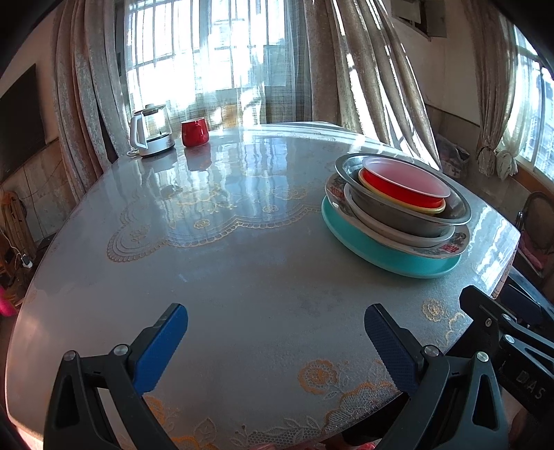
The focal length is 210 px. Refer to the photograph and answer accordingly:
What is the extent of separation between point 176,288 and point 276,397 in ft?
0.43

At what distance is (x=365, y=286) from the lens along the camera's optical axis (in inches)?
7.06

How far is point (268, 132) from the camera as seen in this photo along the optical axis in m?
0.68

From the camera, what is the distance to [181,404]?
0.342 ft

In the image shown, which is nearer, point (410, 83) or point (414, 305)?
point (414, 305)

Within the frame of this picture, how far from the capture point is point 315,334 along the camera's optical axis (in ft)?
0.48

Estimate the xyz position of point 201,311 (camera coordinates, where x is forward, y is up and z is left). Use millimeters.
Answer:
(165, -59, 62)

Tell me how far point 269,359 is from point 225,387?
0.123ft

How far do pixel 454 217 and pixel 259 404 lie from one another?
25.0 cm

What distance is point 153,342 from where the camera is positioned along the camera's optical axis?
0.227 feet

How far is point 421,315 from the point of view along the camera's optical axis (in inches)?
5.86

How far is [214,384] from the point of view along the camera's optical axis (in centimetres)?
11.9

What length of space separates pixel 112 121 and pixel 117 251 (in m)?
0.96

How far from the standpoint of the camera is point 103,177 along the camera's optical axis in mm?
489

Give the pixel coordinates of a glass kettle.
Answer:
[151, 130]

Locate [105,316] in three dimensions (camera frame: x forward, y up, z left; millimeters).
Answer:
(151, -74, 168)

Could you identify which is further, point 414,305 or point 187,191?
point 187,191

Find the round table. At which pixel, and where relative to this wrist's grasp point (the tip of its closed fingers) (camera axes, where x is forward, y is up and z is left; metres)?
(242, 263), offset (0.076, 0.013, 0.032)

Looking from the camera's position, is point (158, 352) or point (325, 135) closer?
point (158, 352)

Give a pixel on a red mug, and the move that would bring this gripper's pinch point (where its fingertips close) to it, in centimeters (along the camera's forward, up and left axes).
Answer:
(195, 133), offset (42.6, 36.6, 24.5)
